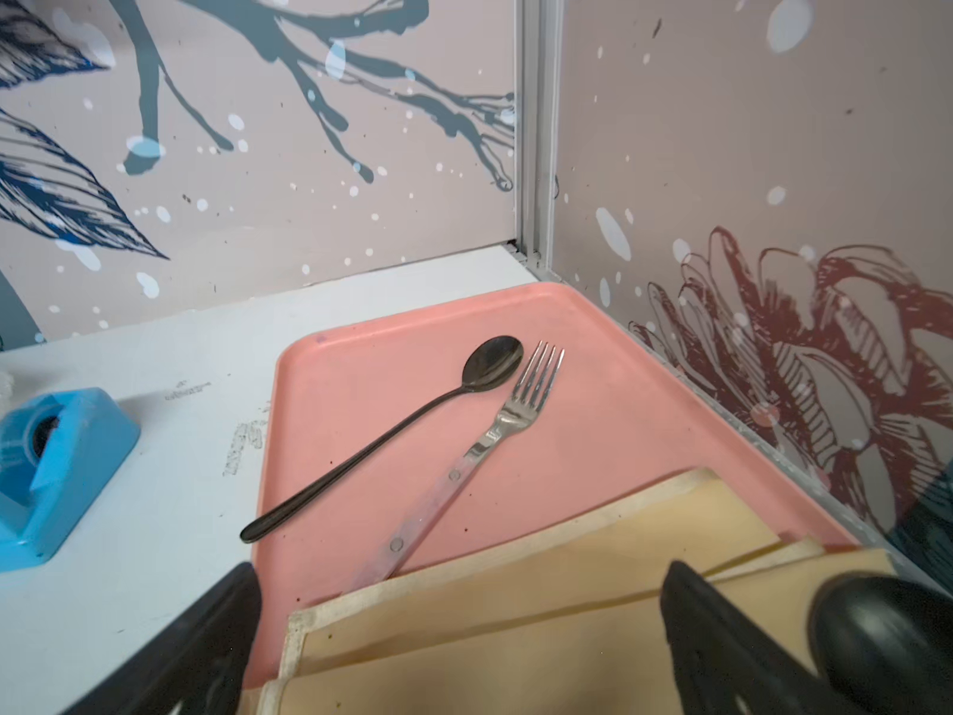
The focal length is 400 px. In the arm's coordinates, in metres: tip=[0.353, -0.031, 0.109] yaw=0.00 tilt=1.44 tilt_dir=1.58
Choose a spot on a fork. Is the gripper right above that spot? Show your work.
Fork: at (490, 439)
Going straight down, the gripper lands: below the image
Offset right in the image: about 0.013 m
Offset up in the image: about 0.131 m
Image right, in the arm's axes = (cos(yaw), sin(yaw)) = (cos(0.00), sin(0.00)) = (1.000, 0.000)
Image up, in the arm's axes = (-sin(yaw), cos(yaw)) = (0.000, 1.000)
Move = offset right * image right + offset up * image up = 0.013 * (1.000, 0.000) + 0.131 * (0.000, 1.000) = (0.013, 0.131) m
Target = tip + move = (0.353, -0.031) + (0.013, 0.131) = (0.366, 0.100) m
Distance to move = sqrt(0.013^2 + 0.131^2) = 0.132 m
Lined up (within 0.02 m)? 0.132 >= 0.02, so no
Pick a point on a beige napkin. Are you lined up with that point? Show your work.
Beige napkin: at (573, 581)
Going straight down, the gripper lands: below the image
Offset right in the image: about 0.045 m
Offset up in the image: about 0.046 m
Image right, in the arm's axes = (cos(yaw), sin(yaw)) = (cos(0.00), sin(0.00)) = (1.000, 0.000)
Image up, in the arm's axes = (-sin(yaw), cos(yaw)) = (0.000, 1.000)
Move = offset right * image right + offset up * image up = 0.045 * (1.000, 0.000) + 0.046 * (0.000, 1.000) = (0.045, 0.046) m
Target = tip + move = (0.353, -0.031) + (0.045, 0.046) = (0.398, 0.015) m
Distance to move = sqrt(0.045^2 + 0.046^2) = 0.064 m
Lined up (within 0.02 m)? 0.064 >= 0.02, so no
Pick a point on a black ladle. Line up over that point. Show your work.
Black ladle: at (906, 638)
Going straight down, the gripper lands: below the image
Offset right in the image: about 0.157 m
Offset up in the image: about 0.018 m
Image right, in the arm's axes = (cos(yaw), sin(yaw)) = (cos(0.00), sin(0.00)) = (1.000, 0.000)
Image up, in the arm's axes = (-sin(yaw), cos(yaw)) = (0.000, 1.000)
Move = offset right * image right + offset up * image up = 0.157 * (1.000, 0.000) + 0.018 * (0.000, 1.000) = (0.157, 0.018) m
Target = tip + move = (0.353, -0.031) + (0.157, 0.018) = (0.510, -0.013) m
Distance to move = sqrt(0.157^2 + 0.018^2) = 0.158 m
Lined up already (within 0.02 m)? 0.158 >= 0.02, so no
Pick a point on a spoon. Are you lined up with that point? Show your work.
Spoon: at (387, 434)
Going straight down, the gripper lands: below the image
Offset right in the image: about -0.054 m
Offset up in the image: about 0.139 m
Image right, in the arm's axes = (cos(yaw), sin(yaw)) = (cos(0.00), sin(0.00)) = (1.000, 0.000)
Image up, in the arm's axes = (-sin(yaw), cos(yaw)) = (0.000, 1.000)
Move = offset right * image right + offset up * image up = -0.054 * (1.000, 0.000) + 0.139 * (0.000, 1.000) = (-0.054, 0.139) m
Target = tip + move = (0.353, -0.031) + (-0.054, 0.139) = (0.299, 0.108) m
Distance to move = sqrt((-0.054)^2 + 0.139^2) = 0.149 m
Lined up (within 0.02 m)? 0.149 >= 0.02, so no
